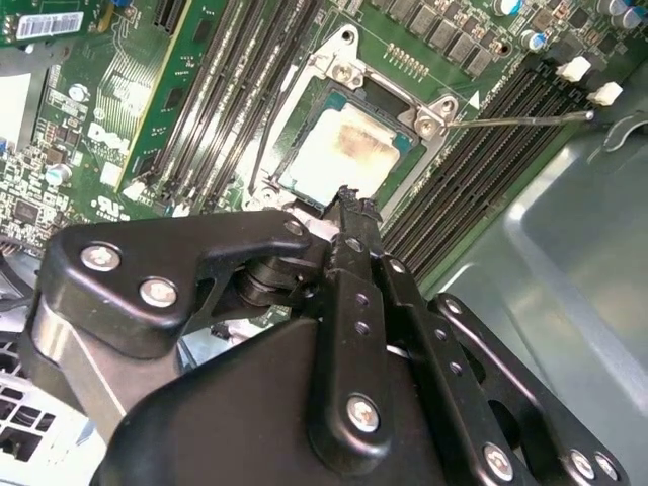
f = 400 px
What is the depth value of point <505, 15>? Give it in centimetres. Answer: Point <505, 15> sits about 17 cm away.
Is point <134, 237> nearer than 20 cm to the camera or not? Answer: yes
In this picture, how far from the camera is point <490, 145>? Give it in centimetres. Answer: I'd estimate 19 cm.
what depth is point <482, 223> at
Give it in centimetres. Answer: 22 cm or so.
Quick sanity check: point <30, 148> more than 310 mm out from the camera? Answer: no
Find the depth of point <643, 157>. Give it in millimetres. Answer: About 164 mm.
